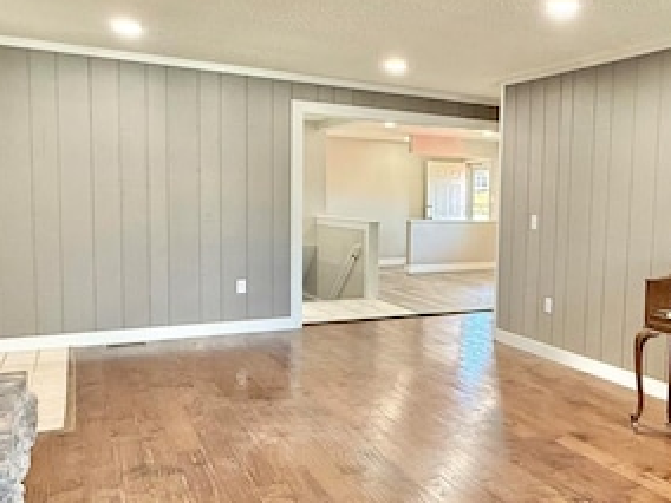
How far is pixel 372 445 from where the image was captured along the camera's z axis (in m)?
3.19

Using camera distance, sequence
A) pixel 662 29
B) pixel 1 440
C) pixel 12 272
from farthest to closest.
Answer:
pixel 12 272 → pixel 662 29 → pixel 1 440

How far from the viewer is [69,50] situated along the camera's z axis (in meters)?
5.22

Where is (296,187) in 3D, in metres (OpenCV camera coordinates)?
(-0.27, -0.55, 5.94)

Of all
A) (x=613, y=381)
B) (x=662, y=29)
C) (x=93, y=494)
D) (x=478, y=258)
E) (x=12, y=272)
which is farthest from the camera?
(x=478, y=258)

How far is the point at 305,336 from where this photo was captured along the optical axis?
5745mm

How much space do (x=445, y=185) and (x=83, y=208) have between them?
24.3ft

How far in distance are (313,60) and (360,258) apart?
2963 millimetres

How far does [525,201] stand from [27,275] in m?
3.70

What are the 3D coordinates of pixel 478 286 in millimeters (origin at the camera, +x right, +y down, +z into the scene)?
(2008, 487, 8777)

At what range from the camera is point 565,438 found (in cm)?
315

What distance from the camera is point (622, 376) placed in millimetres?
4052

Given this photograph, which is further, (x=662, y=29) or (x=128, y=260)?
(x=128, y=260)

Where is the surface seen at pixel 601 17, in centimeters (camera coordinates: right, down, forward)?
(146, -128, 336)

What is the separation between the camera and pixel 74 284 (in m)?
5.40

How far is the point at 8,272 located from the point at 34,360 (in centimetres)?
66

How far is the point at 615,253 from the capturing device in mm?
4136

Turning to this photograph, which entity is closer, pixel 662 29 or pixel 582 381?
pixel 662 29

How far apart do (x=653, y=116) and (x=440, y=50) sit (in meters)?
1.49

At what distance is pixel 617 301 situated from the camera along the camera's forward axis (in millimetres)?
4118

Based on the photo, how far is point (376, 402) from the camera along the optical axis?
3849 millimetres

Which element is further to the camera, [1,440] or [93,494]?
[93,494]

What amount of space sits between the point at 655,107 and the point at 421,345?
8.54 feet
